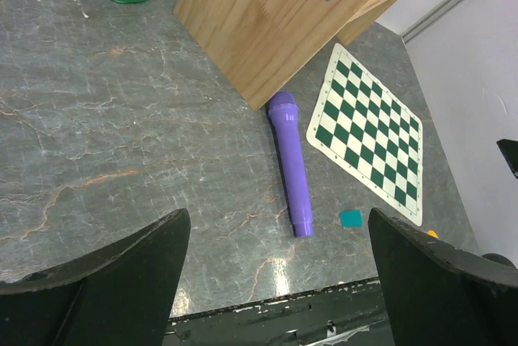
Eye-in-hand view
> Is the purple cylinder at (283,112) inside 8.2 in of the manipulator's finger tips?
No.
